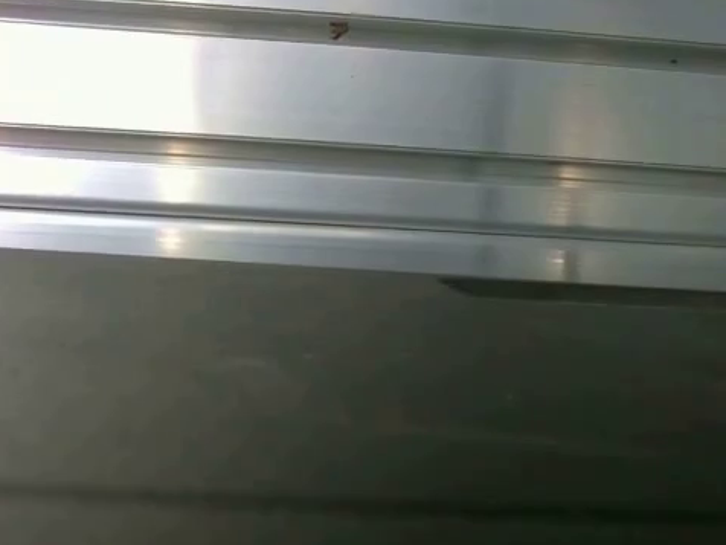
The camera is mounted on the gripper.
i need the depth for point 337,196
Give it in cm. About 20.7 cm.
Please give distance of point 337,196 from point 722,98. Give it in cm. About 13.6 cm.
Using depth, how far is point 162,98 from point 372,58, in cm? About 7.1 cm.
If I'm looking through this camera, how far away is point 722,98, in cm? About 20.1 cm.
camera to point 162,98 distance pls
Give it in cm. About 19.7 cm.
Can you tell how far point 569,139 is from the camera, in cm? About 20.2 cm.
